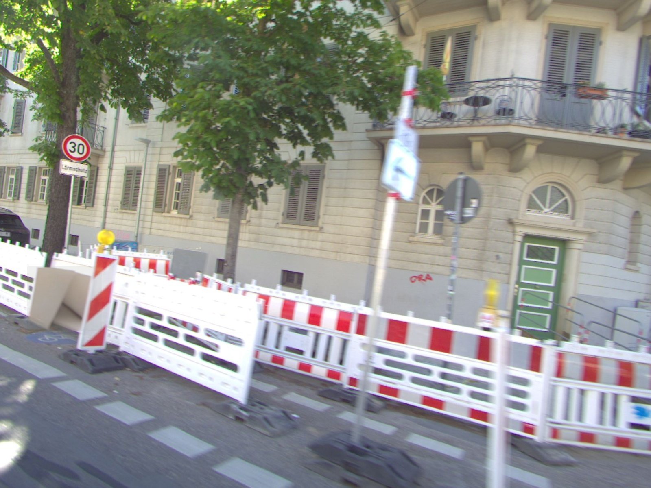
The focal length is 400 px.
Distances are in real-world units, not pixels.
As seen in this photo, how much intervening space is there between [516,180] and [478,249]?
174cm

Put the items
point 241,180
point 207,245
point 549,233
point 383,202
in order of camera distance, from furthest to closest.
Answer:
point 207,245 > point 383,202 > point 549,233 > point 241,180

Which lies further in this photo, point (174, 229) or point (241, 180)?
point (174, 229)

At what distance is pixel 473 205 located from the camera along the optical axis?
5.08 m

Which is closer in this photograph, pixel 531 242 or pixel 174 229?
pixel 531 242

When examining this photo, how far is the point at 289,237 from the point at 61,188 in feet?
19.8

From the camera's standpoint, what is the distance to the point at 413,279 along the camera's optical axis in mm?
10017

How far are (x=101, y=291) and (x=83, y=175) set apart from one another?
615 cm

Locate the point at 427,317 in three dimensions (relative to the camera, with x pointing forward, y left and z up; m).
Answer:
(9.78, -2.45, -1.71)

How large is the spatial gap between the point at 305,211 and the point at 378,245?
7.58 ft

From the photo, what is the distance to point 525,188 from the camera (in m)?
9.39

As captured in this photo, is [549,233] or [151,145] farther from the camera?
[151,145]

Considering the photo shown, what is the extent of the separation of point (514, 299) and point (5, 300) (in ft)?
33.3

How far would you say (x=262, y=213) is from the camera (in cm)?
1210

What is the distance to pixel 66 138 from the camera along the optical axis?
30.0 feet

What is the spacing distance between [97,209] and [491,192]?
15139 millimetres

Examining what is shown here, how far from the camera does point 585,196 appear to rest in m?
9.40

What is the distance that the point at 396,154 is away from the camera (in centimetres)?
293

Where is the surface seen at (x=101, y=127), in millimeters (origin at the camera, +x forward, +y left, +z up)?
(16821, 9544, 4755)

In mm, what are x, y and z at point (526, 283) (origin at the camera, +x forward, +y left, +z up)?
(9564, -4677, -897)

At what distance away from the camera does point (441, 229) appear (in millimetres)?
11012

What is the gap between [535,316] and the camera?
9556mm

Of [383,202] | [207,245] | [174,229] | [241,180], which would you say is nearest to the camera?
[241,180]
